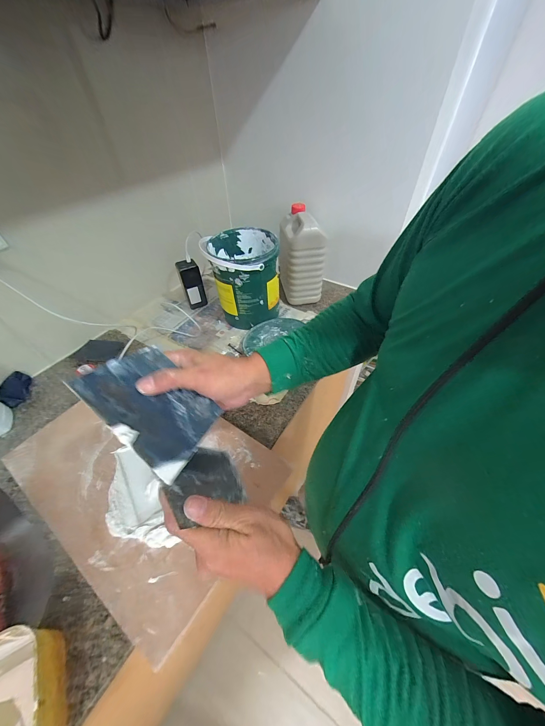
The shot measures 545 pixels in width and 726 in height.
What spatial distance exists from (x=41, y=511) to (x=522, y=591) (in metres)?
0.605

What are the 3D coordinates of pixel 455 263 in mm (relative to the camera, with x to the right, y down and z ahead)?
(136, -74, 193)

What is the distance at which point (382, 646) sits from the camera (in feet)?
0.728

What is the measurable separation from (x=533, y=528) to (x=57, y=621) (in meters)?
0.554

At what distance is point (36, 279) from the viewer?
0.568m

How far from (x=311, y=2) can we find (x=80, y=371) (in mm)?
870

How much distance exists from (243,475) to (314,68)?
0.941 m

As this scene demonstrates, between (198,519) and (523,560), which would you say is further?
(198,519)

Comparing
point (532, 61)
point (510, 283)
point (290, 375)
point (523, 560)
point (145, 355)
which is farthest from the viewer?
point (532, 61)

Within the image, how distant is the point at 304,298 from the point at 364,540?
0.649m

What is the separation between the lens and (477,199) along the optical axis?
0.181 meters

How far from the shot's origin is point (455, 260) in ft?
0.637

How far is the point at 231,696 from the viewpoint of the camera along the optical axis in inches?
34.09

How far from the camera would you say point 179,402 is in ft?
0.986

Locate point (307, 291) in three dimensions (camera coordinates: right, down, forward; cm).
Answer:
(10.4, -21.1, 77.3)

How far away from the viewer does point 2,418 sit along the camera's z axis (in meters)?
0.528

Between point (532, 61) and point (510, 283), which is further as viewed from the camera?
point (532, 61)

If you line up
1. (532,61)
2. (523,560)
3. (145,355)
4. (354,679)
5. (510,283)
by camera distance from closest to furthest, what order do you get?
1. (523,560)
2. (510,283)
3. (354,679)
4. (145,355)
5. (532,61)

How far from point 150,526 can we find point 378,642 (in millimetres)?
333

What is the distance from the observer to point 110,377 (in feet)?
0.921

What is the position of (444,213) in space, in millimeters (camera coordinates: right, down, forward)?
(136, -118, 204)

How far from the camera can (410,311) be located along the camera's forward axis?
0.228m

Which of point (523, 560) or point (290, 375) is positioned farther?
point (290, 375)
